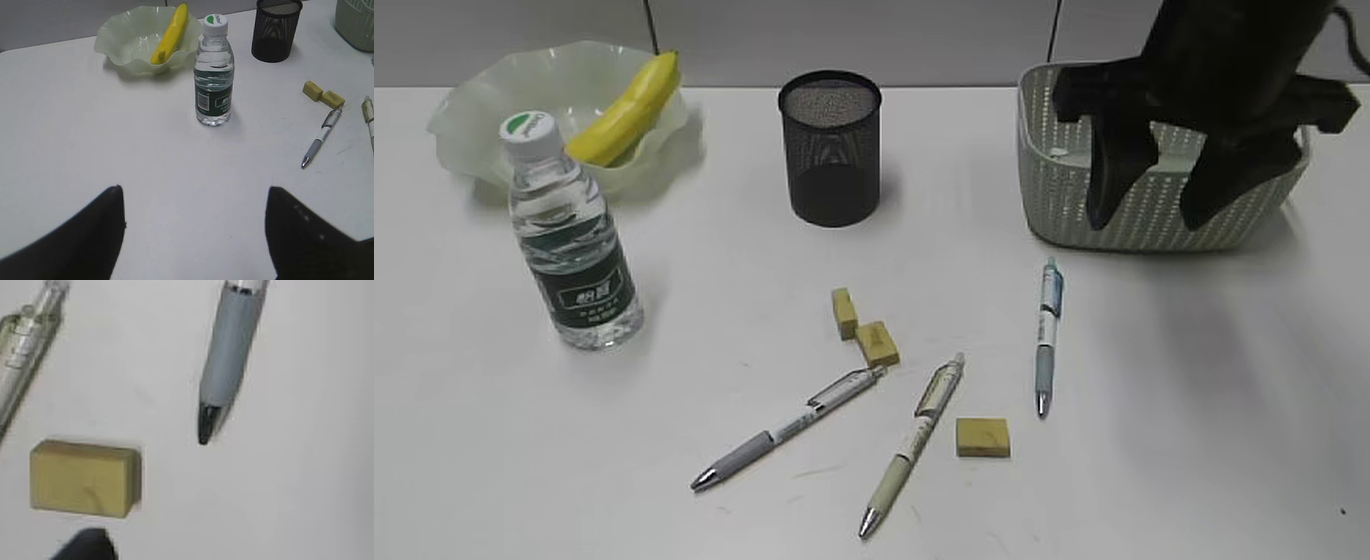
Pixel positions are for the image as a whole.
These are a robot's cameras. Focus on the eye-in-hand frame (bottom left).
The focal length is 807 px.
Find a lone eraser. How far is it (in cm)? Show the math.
Location: (86, 475)
Endpoints: (30, 473), (141, 484)
Size in pixels = √((141 − 30)² + (484 − 473)²) = 112 px
Real size ≈ 3.6 cm
Depth = focal length × real size ÷ size in pixels = 807 × 3.6 ÷ 112 = 25.9 cm
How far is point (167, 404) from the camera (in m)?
0.268
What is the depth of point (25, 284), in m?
0.259
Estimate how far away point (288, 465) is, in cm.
27.1
